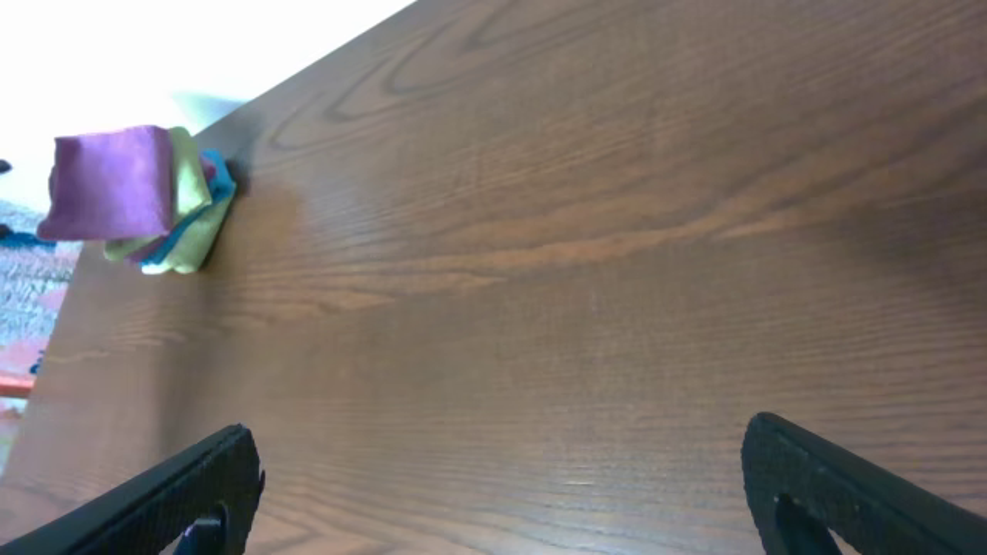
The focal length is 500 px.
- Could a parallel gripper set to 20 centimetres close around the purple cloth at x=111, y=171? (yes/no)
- yes
